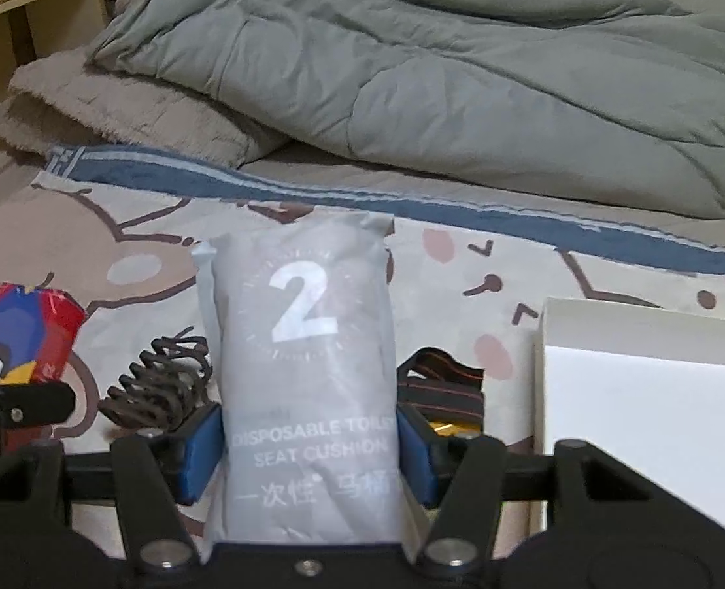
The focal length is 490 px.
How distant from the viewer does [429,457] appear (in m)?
0.10

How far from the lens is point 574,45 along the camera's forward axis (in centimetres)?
64.5

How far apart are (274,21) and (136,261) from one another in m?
0.42

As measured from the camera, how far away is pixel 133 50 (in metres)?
0.56

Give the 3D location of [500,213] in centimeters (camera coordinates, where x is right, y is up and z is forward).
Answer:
(15.9, 9.2, 54.4)

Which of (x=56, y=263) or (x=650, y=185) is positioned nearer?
(x=56, y=263)

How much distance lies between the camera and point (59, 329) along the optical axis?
181mm

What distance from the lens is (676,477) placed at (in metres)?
0.29

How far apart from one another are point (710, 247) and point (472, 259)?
1.159 feet

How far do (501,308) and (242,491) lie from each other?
0.35 meters

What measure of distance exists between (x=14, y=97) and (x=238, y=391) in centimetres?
84.0

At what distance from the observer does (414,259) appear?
0.47 m

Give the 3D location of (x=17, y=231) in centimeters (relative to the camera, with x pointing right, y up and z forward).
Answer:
(-42.8, 8.2, 49.9)

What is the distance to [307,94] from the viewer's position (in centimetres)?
61.2

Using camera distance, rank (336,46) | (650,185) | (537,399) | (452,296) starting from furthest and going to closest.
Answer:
(336,46) → (650,185) → (452,296) → (537,399)

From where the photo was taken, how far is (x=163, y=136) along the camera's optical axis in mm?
599

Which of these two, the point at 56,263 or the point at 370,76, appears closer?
the point at 56,263

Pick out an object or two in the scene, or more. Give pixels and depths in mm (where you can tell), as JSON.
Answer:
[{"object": "dark wire coil", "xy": [157, 387]}, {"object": "shallow white cardboard box", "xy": [661, 415], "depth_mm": 340}, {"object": "bear-print bedsheet", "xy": [40, 257], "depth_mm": 482}]
